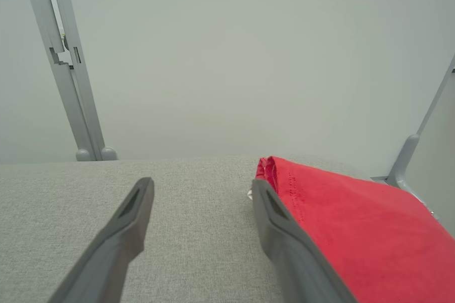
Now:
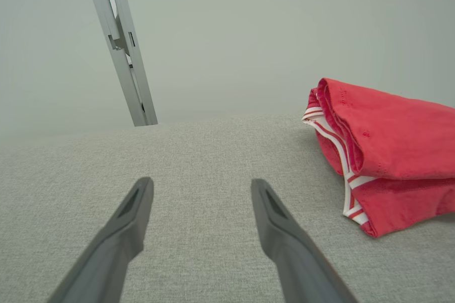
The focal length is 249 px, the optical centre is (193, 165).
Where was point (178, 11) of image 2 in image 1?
[132, 31]
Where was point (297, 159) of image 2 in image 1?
[240, 242]
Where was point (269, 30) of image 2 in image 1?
[228, 63]
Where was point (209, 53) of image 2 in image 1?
[164, 79]
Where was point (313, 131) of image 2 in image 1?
hidden
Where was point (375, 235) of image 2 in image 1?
out of view
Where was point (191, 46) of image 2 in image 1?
[145, 70]
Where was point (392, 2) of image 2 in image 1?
[348, 50]
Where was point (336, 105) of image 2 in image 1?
[284, 196]
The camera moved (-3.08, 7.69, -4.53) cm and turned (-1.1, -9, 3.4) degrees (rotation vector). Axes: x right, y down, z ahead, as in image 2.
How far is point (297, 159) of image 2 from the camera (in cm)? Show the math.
In image 1: (240, 242)
Lens distortion: small
With the camera's turn undone = (240, 242) rotated by (1.1, 9, -3.4) degrees = (286, 236)
Parallax in y = 236 - 159 = 77 px
Pixels from centre = 236 - 165 = 71 px
Depth = (focal length × move down - pixels from centre × move ahead) / parallax = (249 × 7.69 - 71 × (-4.53)) / 77 = (1914.81 - (-321.63)) / 77 = 2236.44 / 77 = 29.0 cm
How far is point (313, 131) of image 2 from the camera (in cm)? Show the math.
In image 1: hidden, so can't triangulate
Depth ≈ 34.4 cm
